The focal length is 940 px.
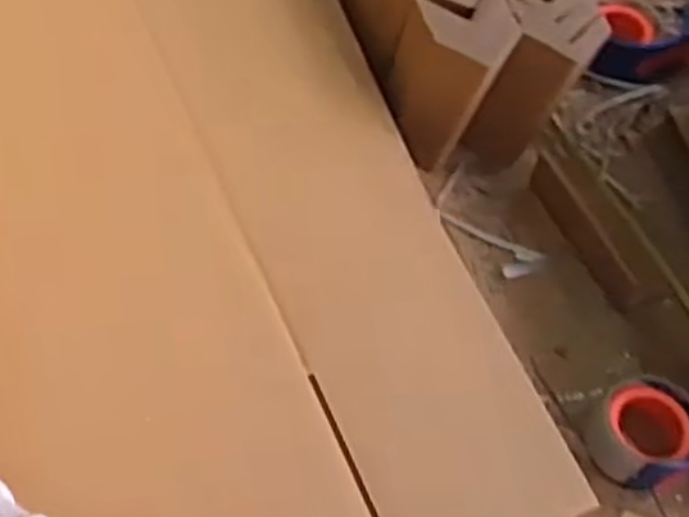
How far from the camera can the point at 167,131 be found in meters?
0.858

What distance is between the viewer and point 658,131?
1170 millimetres

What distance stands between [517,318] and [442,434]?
0.273 metres

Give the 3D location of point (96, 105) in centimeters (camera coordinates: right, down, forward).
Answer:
(-23.1, -14.2, 85.4)

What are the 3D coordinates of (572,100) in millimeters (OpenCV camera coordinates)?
(266, -187, 1181)

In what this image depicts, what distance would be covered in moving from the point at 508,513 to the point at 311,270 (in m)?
0.257

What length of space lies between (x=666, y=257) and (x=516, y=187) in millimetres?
184

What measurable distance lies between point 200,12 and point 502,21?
30.0 cm

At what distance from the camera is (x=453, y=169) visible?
3.536 ft

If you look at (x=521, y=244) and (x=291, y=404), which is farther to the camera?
(x=521, y=244)

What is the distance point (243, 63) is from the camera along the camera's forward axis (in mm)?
928

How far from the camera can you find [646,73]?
4.031 feet

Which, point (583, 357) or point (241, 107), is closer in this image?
point (241, 107)

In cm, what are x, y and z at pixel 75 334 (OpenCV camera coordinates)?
(-25.9, 7.3, 87.1)

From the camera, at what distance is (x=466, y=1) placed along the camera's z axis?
95.3cm

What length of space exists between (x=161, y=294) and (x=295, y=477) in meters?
0.211

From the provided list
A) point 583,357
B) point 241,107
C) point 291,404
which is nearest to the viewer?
point 291,404

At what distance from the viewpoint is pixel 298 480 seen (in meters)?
0.787

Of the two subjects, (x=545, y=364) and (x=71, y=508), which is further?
(x=545, y=364)

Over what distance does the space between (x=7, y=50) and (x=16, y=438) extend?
14.52 inches

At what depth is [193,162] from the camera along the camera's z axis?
0.859 m

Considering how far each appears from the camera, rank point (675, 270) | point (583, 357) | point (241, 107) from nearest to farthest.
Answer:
point (241, 107)
point (583, 357)
point (675, 270)

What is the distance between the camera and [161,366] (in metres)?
0.852
